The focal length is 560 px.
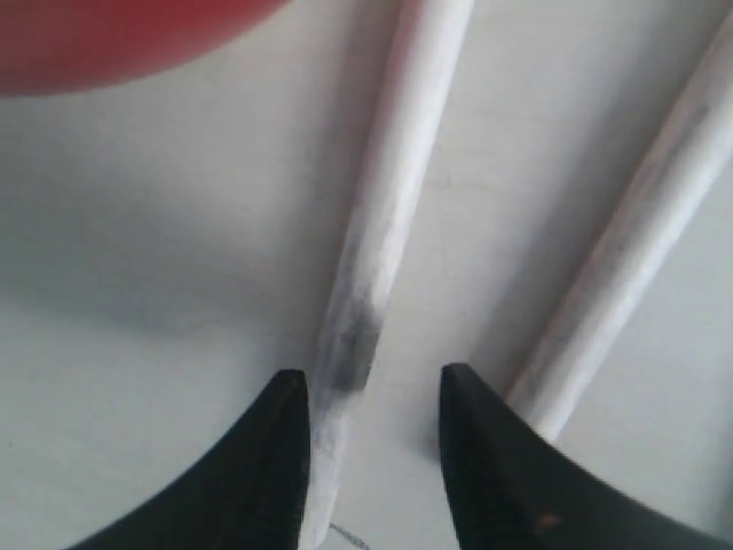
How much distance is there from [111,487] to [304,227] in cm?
9.3

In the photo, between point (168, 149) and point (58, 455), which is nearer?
point (168, 149)

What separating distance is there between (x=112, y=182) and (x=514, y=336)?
10.4 cm

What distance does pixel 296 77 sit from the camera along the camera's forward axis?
0.13m

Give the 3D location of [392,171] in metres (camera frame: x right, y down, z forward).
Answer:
(0.006, -0.018, 0.126)

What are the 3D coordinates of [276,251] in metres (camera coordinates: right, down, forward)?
(-0.021, 0.000, 0.137)

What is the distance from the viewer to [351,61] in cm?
12.5

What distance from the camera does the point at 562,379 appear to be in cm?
13.4

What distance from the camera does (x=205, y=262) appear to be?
140 millimetres

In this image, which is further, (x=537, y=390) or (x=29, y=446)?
(x=29, y=446)

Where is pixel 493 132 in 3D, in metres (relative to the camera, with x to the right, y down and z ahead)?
(0.029, -0.027, 0.127)

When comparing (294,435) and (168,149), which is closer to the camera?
(294,435)

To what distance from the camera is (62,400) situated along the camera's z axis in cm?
15.2

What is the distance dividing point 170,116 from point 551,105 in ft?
0.28

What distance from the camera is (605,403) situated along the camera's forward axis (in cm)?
14.1

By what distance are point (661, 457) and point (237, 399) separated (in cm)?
10.8

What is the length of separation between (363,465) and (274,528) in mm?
70

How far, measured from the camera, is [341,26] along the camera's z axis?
0.12m

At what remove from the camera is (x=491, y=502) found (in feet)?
0.26

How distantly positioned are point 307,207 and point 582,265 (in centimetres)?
6.6

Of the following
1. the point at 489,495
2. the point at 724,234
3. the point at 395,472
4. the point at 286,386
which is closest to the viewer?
the point at 489,495

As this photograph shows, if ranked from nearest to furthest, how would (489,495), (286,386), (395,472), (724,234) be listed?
1. (489,495)
2. (286,386)
3. (724,234)
4. (395,472)

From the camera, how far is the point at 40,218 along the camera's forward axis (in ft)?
0.46
